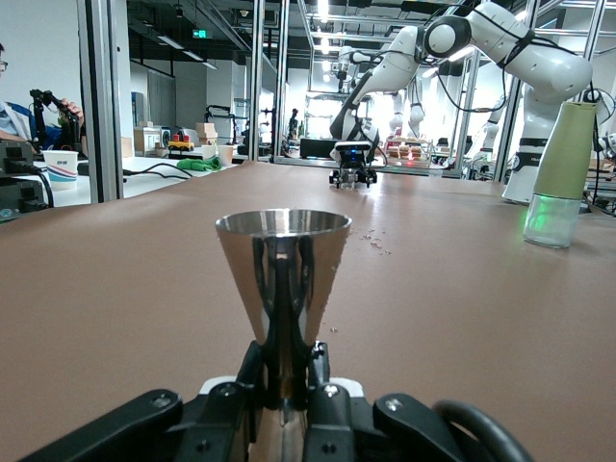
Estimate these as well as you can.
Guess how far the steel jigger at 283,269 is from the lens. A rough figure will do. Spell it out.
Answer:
Eleven centimetres
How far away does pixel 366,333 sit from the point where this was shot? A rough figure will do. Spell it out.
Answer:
Thirty centimetres
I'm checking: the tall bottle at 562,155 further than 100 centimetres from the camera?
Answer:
Nope
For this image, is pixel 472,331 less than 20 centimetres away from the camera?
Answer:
Nope
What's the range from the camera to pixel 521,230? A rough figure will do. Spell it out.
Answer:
Seventy-four centimetres
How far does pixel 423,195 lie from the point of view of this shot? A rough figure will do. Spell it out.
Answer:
One hundred twelve centimetres
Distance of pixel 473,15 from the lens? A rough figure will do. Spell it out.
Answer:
Ninety-three centimetres
